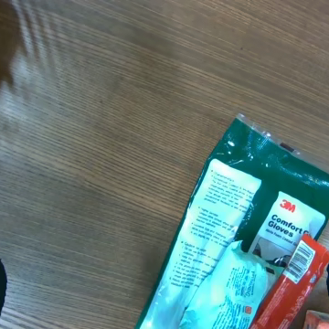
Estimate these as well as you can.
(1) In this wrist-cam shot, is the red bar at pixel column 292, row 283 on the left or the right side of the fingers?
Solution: Right, I think.
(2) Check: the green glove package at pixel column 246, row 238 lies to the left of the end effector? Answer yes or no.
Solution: no
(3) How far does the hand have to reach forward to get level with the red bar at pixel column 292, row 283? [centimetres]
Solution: 10.2 cm along the approach axis.
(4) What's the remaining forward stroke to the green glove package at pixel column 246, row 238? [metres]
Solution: 0.144 m in the pointing direction.
